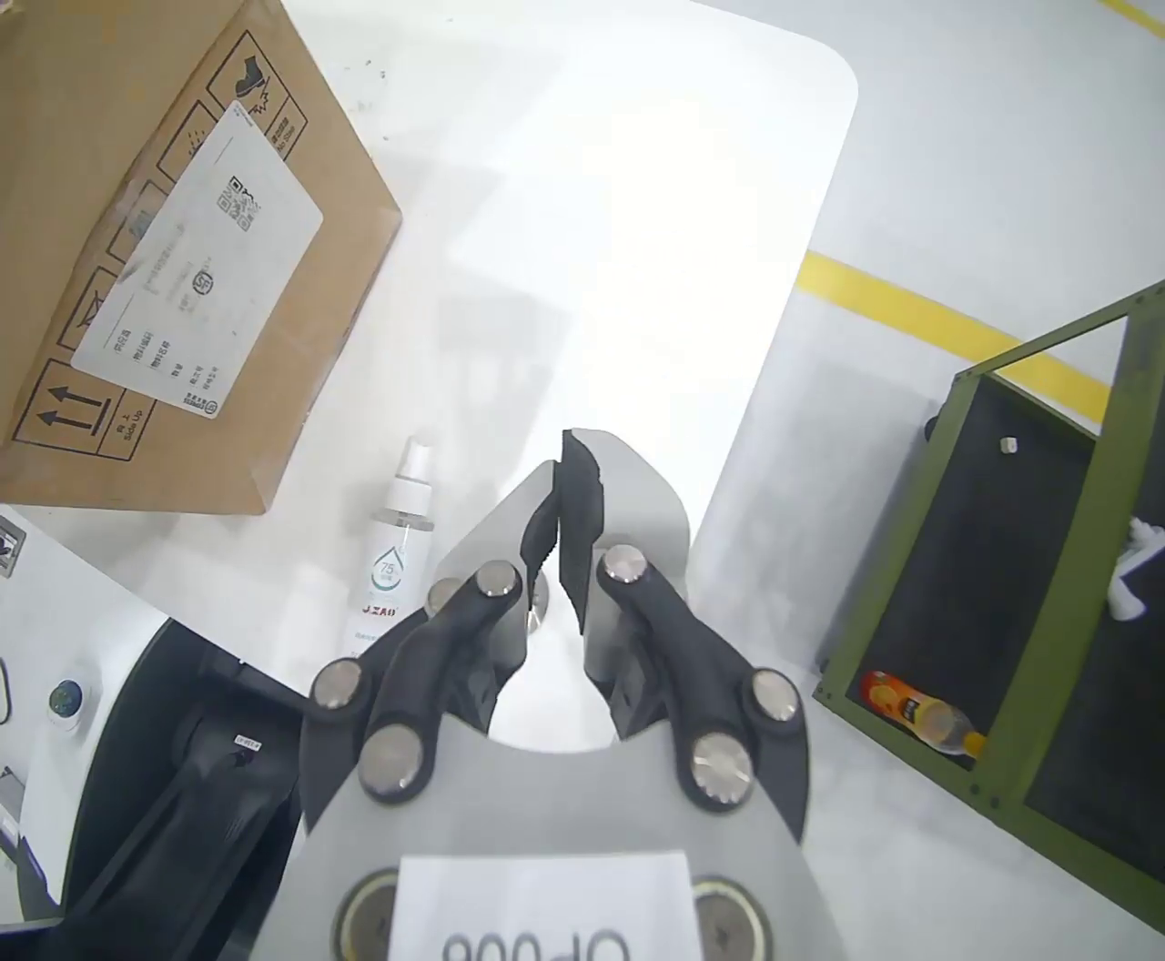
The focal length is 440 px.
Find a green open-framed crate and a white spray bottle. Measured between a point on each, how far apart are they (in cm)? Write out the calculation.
Green open-framed crate: at (980, 589), depth ~ 70.0 cm
White spray bottle: at (390, 589), depth ~ 24.3 cm
Gap across the image ~ 82.7 cm
Depth gap = 70.0 - 24.3 = 45.7 cm
Total distance = sqrt(gap across the image**2 + depth gap**2) = sqrt(82.7**2 + 45.7**2) = 94.5 cm
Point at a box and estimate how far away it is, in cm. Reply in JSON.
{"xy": [131, 449], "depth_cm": 18.6}
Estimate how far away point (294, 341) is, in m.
0.26
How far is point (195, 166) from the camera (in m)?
0.17
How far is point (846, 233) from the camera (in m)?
0.95
